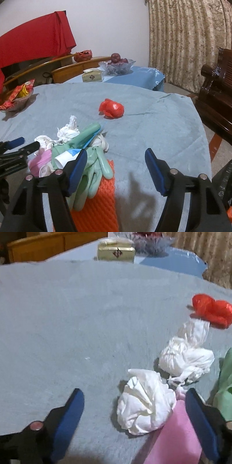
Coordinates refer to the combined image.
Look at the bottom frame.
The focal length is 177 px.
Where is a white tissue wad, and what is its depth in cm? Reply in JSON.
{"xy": [146, 407], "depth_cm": 12.8}
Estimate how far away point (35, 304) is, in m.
0.29
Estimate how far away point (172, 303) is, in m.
0.33
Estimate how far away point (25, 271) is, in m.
0.45
